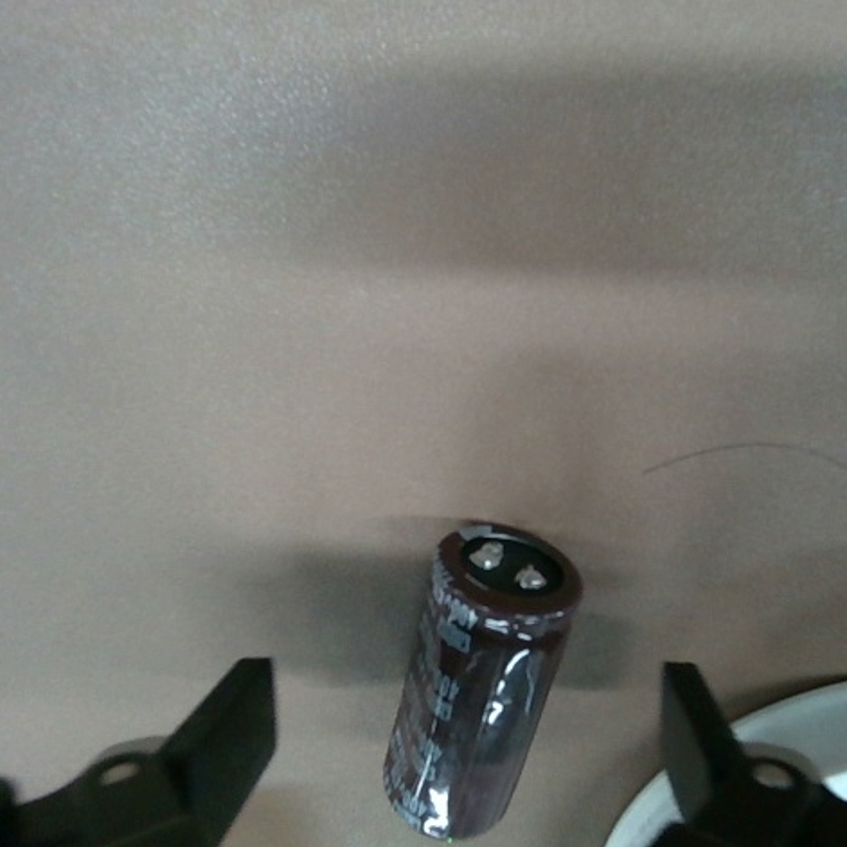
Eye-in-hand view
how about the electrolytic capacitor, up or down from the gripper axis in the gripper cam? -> up
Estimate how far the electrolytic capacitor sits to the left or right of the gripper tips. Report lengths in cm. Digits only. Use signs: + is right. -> 0.6
